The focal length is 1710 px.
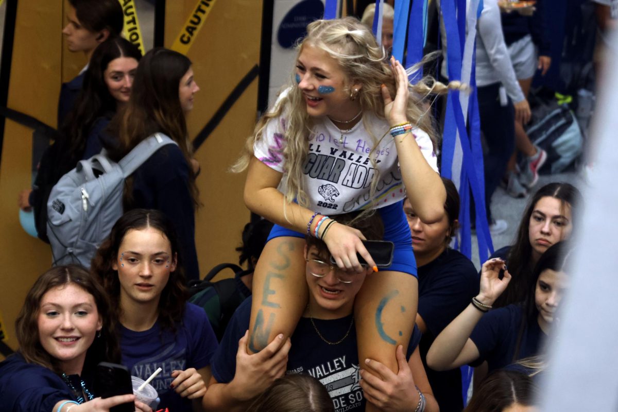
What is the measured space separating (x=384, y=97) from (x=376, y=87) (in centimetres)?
5

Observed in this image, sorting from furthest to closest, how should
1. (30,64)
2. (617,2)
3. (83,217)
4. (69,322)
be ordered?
(30,64), (83,217), (69,322), (617,2)

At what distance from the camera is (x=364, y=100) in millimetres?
5176

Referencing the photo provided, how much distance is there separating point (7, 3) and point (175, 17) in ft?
4.18

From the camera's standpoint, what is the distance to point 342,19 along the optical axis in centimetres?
528

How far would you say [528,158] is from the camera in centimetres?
1396

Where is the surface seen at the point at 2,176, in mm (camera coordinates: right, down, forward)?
(-1648, -159, 9180)

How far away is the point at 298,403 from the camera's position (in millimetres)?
4648

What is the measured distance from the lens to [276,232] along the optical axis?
220 inches

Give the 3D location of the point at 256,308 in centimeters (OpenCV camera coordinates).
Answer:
(-16, 32, 538)

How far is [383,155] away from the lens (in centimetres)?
525

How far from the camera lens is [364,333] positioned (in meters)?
5.36

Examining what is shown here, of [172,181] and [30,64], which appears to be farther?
[30,64]

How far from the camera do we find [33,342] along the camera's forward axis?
201 inches

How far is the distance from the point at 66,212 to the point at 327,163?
7.77 ft

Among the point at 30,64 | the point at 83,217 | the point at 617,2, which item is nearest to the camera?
the point at 617,2

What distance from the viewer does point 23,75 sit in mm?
9039

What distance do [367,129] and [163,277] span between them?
4.34 ft

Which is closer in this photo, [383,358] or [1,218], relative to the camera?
[383,358]

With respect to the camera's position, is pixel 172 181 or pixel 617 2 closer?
pixel 617 2

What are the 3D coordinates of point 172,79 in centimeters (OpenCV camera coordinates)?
(-61, -57, 763)

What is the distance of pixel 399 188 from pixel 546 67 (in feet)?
28.3

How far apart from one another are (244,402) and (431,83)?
1560mm
